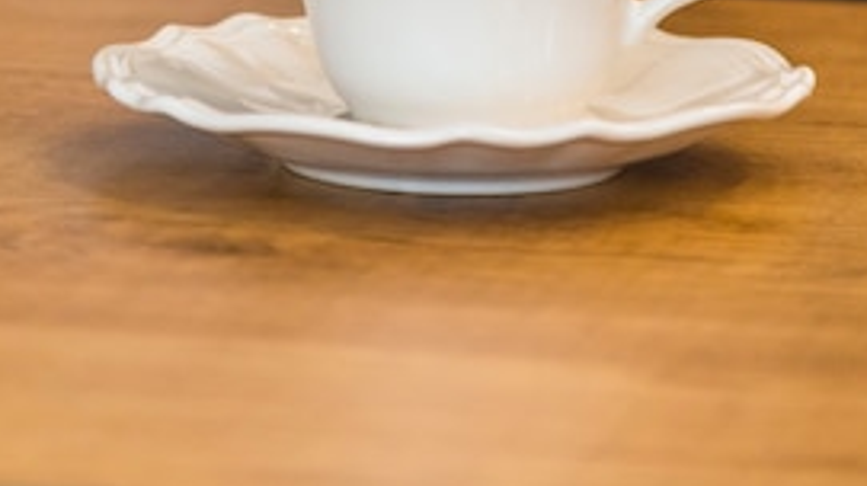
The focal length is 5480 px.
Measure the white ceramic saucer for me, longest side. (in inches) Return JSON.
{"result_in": 6.2}

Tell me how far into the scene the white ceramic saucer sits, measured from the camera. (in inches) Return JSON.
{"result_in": 46.6}

